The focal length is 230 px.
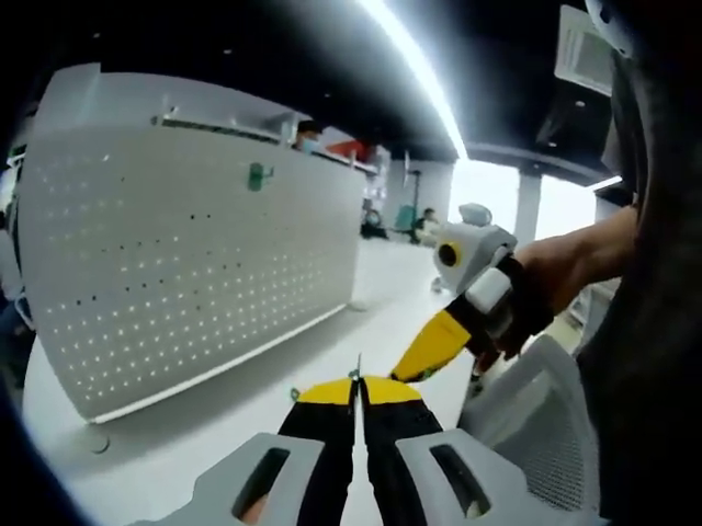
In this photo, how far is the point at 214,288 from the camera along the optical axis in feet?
0.985

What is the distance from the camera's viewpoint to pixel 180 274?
247mm

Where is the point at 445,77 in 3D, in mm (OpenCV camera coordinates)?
(1196, -2485, 2093)

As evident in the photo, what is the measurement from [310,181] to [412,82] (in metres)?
3.246

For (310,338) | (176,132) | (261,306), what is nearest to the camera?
(176,132)

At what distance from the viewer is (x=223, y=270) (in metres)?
0.308

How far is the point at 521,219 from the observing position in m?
4.021

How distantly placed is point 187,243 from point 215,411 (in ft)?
0.779

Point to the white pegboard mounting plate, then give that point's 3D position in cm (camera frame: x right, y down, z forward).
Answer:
(197, 263), at (-21.4, -0.6, 26.8)

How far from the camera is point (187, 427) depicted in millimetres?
194

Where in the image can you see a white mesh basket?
(538, 429)

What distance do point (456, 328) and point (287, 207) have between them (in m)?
0.354

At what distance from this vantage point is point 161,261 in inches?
8.64

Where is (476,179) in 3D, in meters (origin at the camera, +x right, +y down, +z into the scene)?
(2.761, -2.002, 4.465)

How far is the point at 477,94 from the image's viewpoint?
2.267 m

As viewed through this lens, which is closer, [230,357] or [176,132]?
[176,132]

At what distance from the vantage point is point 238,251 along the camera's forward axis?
1.070ft

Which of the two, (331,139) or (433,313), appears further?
(331,139)

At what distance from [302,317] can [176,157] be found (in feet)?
1.322
